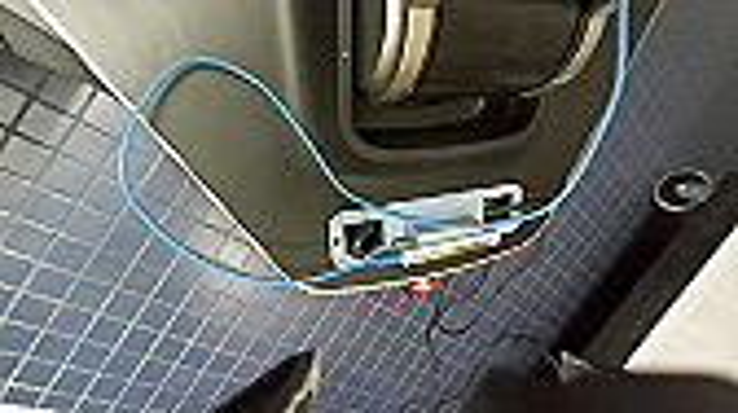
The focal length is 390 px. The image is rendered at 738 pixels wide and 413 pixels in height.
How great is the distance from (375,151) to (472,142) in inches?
3.97

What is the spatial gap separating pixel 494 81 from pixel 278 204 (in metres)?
0.194

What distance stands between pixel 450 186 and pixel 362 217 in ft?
0.320

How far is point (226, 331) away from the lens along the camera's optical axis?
0.724 meters

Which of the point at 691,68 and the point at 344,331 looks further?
the point at 691,68

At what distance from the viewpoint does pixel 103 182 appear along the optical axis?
557 mm

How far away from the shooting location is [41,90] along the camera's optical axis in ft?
1.611

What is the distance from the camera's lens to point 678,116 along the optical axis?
1069 millimetres

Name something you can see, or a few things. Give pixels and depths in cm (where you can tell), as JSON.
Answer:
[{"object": "blue cable", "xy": [274, 98]}, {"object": "round floor drain", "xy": [683, 191], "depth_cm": 108.8}]

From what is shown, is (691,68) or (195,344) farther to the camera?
(691,68)

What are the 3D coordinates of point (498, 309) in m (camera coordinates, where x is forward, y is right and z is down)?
(1.042, 0.357, 0.248)

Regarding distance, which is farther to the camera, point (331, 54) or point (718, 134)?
point (718, 134)

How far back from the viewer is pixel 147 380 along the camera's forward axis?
69.0cm

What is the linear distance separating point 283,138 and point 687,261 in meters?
1.090

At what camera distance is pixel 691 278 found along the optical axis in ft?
3.084

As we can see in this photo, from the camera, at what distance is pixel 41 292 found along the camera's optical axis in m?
0.573

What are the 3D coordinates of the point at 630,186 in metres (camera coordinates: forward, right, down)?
(1.092, 0.744, -0.083)

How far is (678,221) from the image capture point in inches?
47.64
